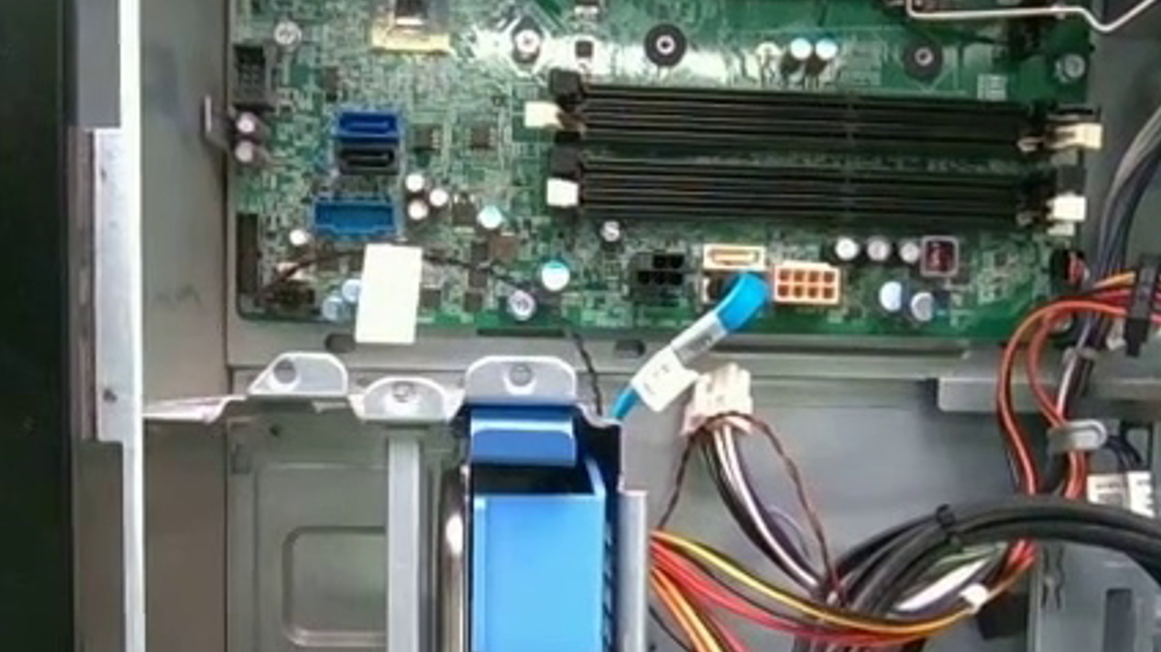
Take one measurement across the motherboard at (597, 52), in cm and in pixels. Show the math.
Actual span ≈ 24.2 cm
Endpoints: (233, 45), (1084, 62)
Span in pixels = √((1084 - 233)² + (62 - 45)²) = 851 px
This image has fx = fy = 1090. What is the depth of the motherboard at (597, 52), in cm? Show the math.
Distance = focal length · actual span / span in pixels = 1090 · 24.2 / 851 = 31.0 cm
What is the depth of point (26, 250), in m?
0.148
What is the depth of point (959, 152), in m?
0.310
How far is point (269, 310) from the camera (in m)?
0.305
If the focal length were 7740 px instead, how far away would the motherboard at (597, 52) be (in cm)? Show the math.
Distance = focal length · actual span / span in pixels = 7740 · 24.2 / 851 = 220.1 cm
